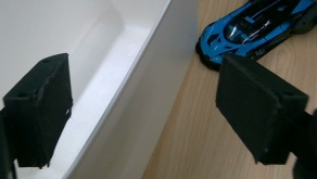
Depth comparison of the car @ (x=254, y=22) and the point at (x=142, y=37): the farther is the point at (x=142, y=37).
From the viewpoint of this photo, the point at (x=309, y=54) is 28.8 cm away.
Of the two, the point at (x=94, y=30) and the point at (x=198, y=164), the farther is the point at (x=94, y=30).
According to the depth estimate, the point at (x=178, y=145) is 25.1 cm from the camera.
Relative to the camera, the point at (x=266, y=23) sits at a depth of 28.4 cm.
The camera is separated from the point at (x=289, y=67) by 28.2 cm.
